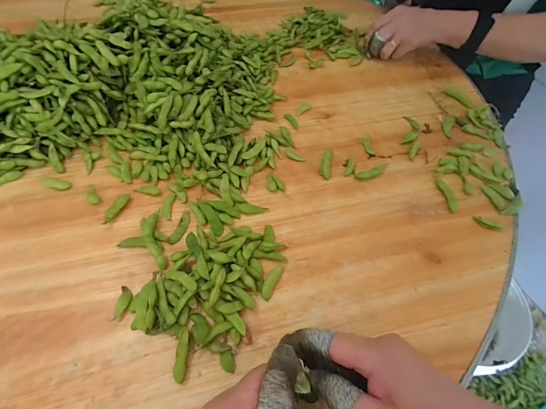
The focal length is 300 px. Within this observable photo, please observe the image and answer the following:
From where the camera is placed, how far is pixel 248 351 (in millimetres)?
299

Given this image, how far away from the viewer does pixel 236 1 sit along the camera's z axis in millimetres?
724

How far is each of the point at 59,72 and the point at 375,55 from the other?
539mm

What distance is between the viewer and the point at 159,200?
396mm

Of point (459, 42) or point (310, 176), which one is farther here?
point (459, 42)

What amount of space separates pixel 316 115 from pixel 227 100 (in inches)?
5.80

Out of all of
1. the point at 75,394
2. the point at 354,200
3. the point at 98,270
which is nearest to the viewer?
the point at 75,394

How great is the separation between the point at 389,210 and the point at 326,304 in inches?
6.18

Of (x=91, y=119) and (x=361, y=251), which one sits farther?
(x=91, y=119)

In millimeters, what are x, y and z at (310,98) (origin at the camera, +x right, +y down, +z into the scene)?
(66, -185, 526)

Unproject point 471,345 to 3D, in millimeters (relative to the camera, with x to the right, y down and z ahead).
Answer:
(203, 145, 309)

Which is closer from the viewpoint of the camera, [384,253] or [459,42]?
[384,253]

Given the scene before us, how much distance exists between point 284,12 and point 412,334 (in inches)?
27.78

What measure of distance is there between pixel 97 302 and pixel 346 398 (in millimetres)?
264

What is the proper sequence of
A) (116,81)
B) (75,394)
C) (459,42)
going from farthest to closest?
(459,42), (116,81), (75,394)

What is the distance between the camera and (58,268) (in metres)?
0.338

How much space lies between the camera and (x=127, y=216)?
0.378 meters

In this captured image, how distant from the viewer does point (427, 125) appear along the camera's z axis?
0.494 meters

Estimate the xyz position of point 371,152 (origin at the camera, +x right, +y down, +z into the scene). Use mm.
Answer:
(148, -78, 452)

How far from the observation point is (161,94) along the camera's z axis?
41.8cm

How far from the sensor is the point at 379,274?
1.139 ft

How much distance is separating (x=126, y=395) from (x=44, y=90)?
39.2 cm

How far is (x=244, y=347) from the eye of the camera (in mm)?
301
